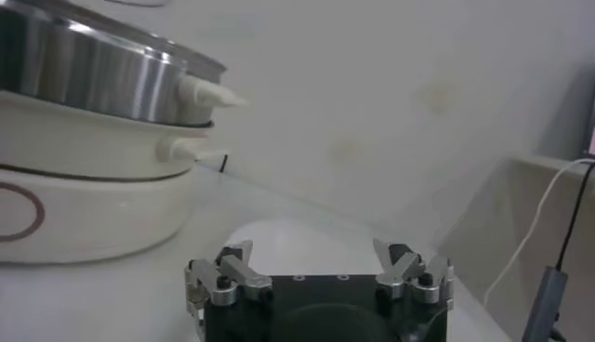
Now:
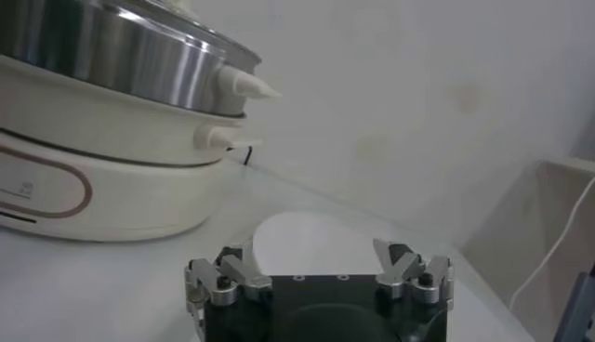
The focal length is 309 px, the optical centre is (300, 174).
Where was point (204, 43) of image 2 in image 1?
[164, 54]
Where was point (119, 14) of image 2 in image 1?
[69, 27]
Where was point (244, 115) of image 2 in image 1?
[211, 124]
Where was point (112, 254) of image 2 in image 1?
[71, 275]
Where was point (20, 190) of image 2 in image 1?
out of view
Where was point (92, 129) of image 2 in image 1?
[44, 146]
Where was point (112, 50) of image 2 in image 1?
[63, 64]
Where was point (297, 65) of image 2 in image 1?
[270, 71]
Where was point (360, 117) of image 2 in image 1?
[334, 122]
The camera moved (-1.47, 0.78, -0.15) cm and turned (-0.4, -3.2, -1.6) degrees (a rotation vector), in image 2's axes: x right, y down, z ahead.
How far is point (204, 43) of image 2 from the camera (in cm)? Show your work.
Same point in image 1: (164, 54)
Lens distortion: small
Corrected for the turn = (164, 54) rotated by (0.4, 3.2, 1.6) degrees = (187, 51)
Shift in x = 187 − 204 = -17 px
Pixels from centre = 187 − 300 = -113 px
Depth = (focal length × move right − pixels from centre × move ahead) ÷ shift = (309 × (-1.47) − (-113) × (-0.15)) ÷ (-17) = (-454.23 − 16.95) ÷ (-17) = -471.18 ÷ (-17) = 27.7 cm
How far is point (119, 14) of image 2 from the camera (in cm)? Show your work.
Same point in image 1: (69, 27)
Lens distortion: small
Corrected for the turn = (69, 27) rotated by (0.4, 3.2, 1.6) degrees = (98, 24)
Shift in x = 98 − 119 = -21 px
Pixels from centre = 98 − 300 = -202 px
Depth = (focal length × move right − pixels from centre × move ahead) ÷ shift = (309 × (-1.47) − (-202) × (-0.15)) ÷ (-21) = (-454.23 − 30.3) ÷ (-21) = -484.53 ÷ (-21) = 23.1 cm
